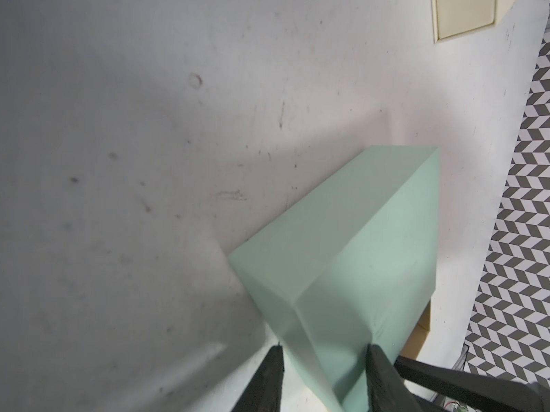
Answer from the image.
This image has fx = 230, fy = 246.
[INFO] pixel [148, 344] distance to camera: 7.4 centimetres
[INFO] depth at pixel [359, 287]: 7.7 centimetres
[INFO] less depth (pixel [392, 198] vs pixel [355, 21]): Pixel [392, 198]
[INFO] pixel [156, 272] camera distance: 7.2 centimetres
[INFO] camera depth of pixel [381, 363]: 7.2 centimetres
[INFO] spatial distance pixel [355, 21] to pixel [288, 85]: 5.0 centimetres
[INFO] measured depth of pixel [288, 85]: 8.7 centimetres
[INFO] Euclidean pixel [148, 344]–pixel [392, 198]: 9.1 centimetres
